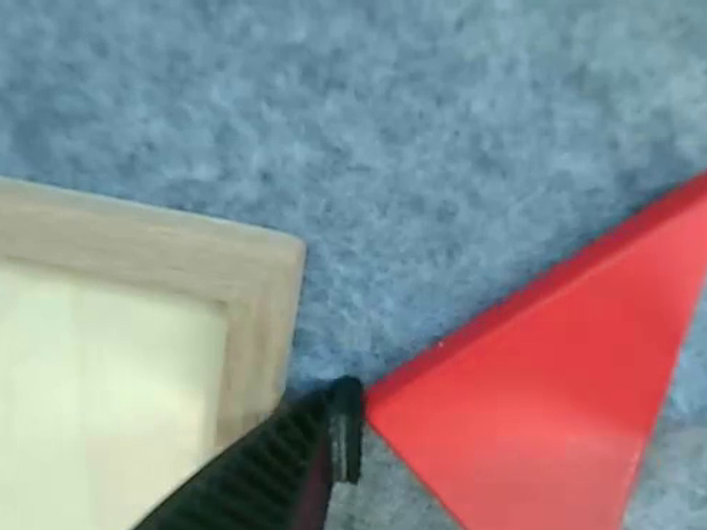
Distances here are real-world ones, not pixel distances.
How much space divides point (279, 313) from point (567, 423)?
0.052 m

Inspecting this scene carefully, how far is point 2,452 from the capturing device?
4.89 inches

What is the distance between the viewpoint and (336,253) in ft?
0.352

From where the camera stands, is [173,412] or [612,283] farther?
[173,412]

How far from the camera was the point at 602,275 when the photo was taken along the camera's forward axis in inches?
3.78

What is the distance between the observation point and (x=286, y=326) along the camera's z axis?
0.106m

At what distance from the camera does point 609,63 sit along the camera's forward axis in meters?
0.094

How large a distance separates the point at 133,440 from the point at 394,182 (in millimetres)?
68

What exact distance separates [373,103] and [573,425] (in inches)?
2.45

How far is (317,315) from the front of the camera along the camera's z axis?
11.2 cm

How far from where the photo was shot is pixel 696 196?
0.094m

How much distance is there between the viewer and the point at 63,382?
0.386 feet

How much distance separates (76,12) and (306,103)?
0.035m

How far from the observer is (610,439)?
107 millimetres

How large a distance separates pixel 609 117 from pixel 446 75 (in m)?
0.026

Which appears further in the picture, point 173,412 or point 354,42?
point 173,412

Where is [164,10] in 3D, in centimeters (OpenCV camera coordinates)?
(-2.7, -3.7, 9.7)

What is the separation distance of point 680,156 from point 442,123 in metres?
0.037

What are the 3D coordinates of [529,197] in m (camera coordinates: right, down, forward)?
(0.028, -0.011, 0.101)

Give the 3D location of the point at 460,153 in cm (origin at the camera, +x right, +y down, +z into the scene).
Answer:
(1.7, -1.7, 10.0)

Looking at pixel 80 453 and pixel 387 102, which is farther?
pixel 80 453
